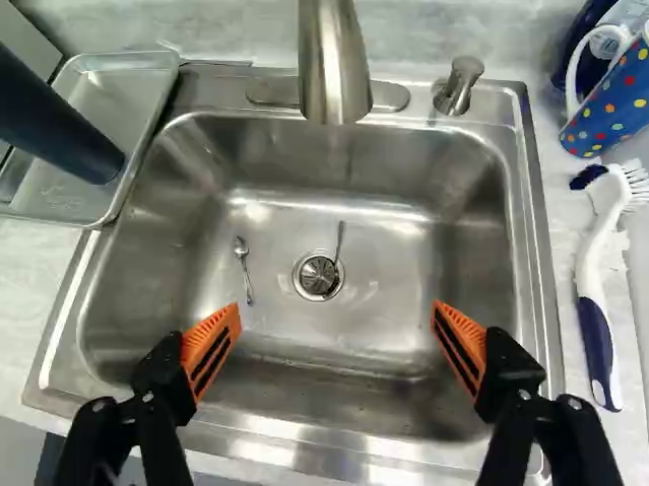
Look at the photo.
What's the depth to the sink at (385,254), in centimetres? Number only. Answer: 50.5
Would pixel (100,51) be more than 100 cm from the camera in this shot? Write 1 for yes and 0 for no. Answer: 0
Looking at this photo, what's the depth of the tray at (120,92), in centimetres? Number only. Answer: 44.0
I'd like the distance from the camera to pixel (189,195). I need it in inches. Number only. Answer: 19.5
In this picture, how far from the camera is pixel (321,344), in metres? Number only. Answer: 0.455
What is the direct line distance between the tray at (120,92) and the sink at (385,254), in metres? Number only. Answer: 0.568
